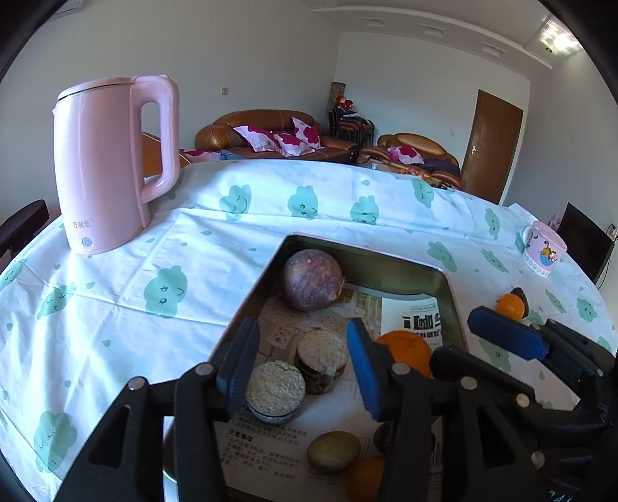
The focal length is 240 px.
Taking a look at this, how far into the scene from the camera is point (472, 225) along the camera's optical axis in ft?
1.140

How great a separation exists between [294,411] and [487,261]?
371 millimetres

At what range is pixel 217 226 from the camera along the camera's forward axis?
11.24 inches

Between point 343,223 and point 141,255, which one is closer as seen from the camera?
point 141,255

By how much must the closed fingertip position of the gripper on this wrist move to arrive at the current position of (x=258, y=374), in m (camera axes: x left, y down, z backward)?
(0.023, 0.025, 0.015)

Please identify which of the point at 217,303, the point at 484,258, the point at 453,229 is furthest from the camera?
the point at 453,229

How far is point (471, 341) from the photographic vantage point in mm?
177

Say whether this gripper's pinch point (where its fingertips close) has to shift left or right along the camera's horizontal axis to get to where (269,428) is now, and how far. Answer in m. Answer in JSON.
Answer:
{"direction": "left", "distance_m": 0.020}

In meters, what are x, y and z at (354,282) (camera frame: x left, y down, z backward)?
(-0.051, 0.018, -0.225)

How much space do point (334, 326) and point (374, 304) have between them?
0.155ft

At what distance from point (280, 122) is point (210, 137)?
3.386 feet

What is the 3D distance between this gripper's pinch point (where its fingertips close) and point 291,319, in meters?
0.058

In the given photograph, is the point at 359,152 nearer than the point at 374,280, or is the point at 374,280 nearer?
the point at 374,280

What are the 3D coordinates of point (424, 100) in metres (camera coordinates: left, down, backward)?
(-2.036, -2.737, -2.852)

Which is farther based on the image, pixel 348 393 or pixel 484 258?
pixel 484 258

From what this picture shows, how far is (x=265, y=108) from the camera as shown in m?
2.565

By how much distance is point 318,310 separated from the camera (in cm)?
19.8

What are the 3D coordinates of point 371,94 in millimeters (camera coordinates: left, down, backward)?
(-1212, -2981, -3243)

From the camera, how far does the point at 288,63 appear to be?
2.410 metres

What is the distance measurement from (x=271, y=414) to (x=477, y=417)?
0.092 metres

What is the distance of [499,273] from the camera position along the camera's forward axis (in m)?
0.276

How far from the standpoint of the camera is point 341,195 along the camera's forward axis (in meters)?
0.337

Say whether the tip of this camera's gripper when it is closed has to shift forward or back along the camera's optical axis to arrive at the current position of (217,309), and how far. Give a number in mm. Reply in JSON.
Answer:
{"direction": "forward", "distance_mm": 55}

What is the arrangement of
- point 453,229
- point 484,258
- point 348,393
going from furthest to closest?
point 453,229 > point 484,258 > point 348,393

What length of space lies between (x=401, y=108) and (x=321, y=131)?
154.2 cm

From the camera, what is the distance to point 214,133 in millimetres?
1900

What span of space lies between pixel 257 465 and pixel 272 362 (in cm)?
6.5
